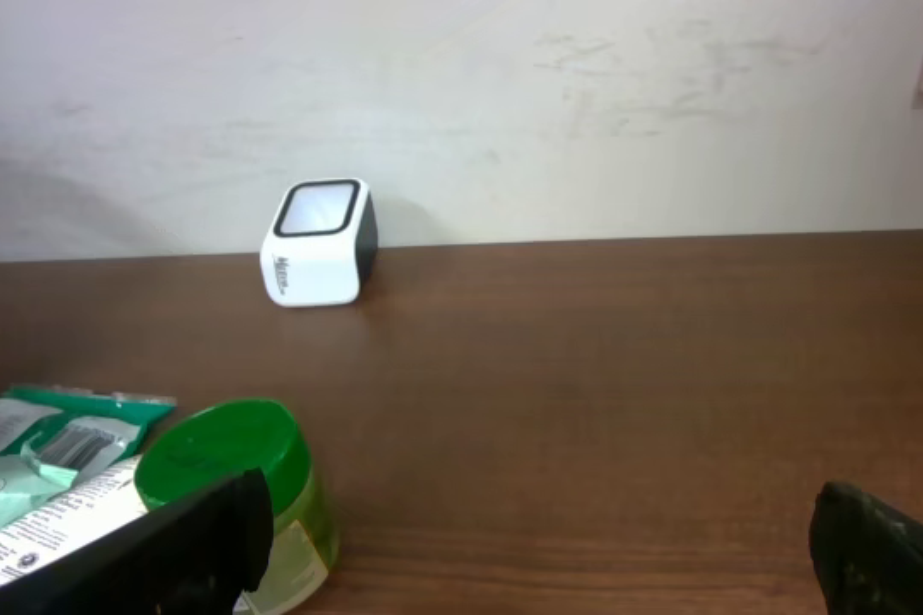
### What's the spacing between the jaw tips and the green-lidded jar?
0.197 m.

